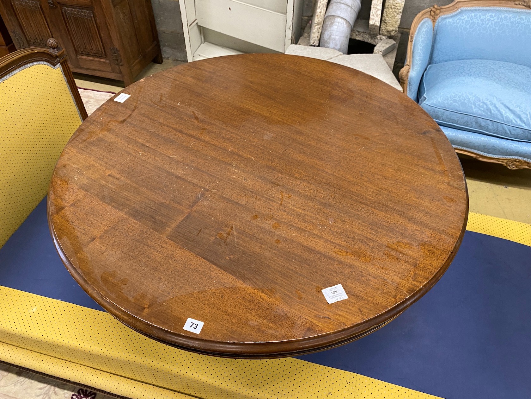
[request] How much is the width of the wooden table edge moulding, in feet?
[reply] roughly 3.4 feet
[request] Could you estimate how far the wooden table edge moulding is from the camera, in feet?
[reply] roughly 4.1 feet
